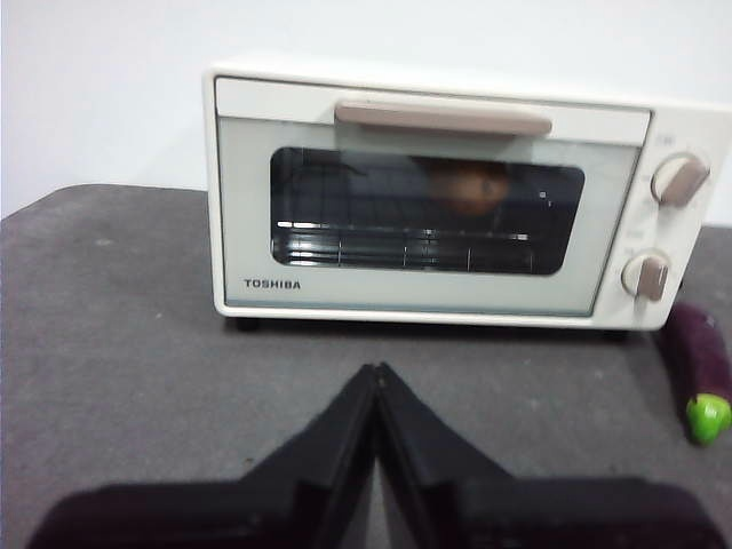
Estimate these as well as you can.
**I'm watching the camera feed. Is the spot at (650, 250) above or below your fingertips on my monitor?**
Above.

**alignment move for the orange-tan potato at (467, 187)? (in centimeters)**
Right 6.4 centimeters, up 0.1 centimeters.

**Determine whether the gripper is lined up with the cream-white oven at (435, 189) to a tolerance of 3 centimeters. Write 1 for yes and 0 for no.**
0

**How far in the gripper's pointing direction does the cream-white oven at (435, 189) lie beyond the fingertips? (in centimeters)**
25.9 centimeters.

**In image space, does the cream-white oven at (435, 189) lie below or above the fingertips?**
Above.

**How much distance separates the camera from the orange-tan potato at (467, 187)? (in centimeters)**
36.7 centimeters.

